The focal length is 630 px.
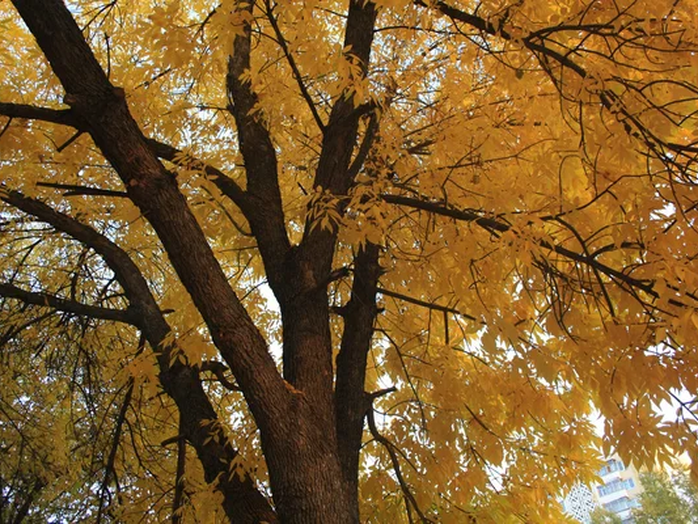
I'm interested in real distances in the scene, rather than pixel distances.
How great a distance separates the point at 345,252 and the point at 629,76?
2079 millimetres

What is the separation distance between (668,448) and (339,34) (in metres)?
3.58

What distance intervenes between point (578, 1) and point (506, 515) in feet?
9.21

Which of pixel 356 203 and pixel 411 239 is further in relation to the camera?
pixel 411 239

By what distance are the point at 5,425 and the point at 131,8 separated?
13.2 ft

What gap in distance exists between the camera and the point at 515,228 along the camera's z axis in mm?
2449

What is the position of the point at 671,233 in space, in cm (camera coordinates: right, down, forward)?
(121, -11, 240)

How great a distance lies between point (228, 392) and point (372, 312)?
2296 millimetres

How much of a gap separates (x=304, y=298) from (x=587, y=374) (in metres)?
1.31

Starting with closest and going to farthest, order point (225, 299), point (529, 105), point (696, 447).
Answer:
point (696, 447)
point (225, 299)
point (529, 105)

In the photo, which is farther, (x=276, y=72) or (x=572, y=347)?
(x=276, y=72)

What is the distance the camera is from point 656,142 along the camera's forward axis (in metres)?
2.37

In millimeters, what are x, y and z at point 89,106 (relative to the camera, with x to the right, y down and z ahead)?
(-1114, -666, 2675)

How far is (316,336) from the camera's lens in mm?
2927

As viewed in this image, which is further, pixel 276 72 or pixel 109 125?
pixel 276 72

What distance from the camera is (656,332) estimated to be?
2.15m

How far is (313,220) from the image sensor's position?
9.88ft

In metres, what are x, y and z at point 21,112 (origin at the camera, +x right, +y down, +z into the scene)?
(-1.39, -0.64, 2.64)

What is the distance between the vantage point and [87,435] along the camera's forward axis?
579 centimetres

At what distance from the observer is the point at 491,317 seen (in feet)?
7.50

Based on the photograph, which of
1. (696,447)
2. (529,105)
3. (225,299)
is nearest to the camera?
(696,447)

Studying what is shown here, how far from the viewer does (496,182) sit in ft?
10.3

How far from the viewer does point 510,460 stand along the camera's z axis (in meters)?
4.03
